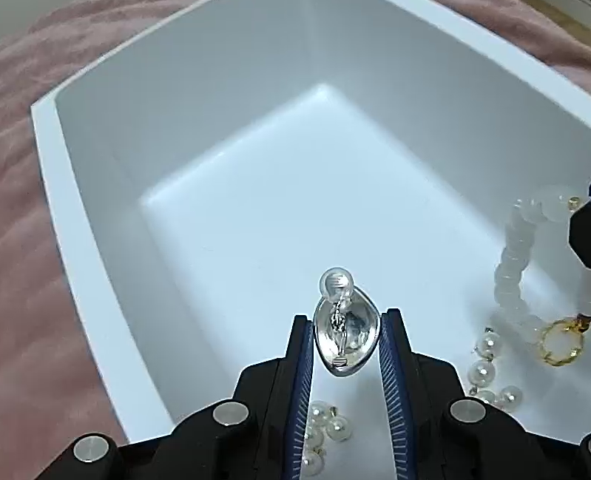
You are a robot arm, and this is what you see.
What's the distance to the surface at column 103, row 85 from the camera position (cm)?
21.3
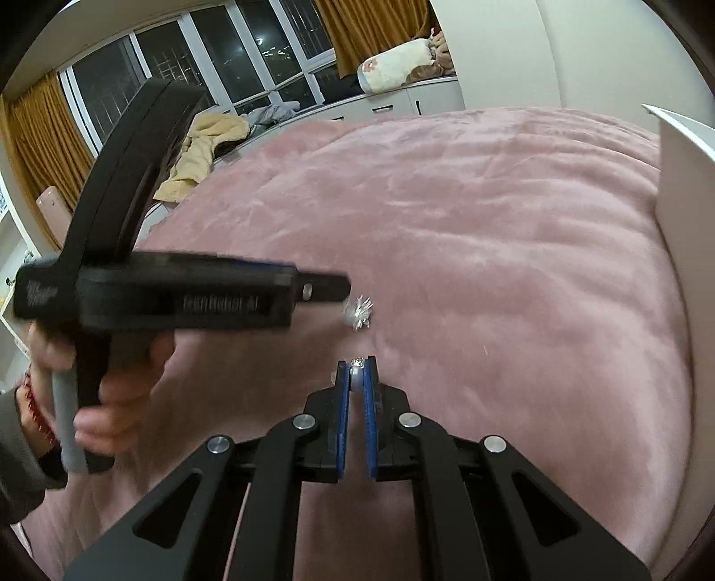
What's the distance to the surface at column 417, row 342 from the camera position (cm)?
14.1
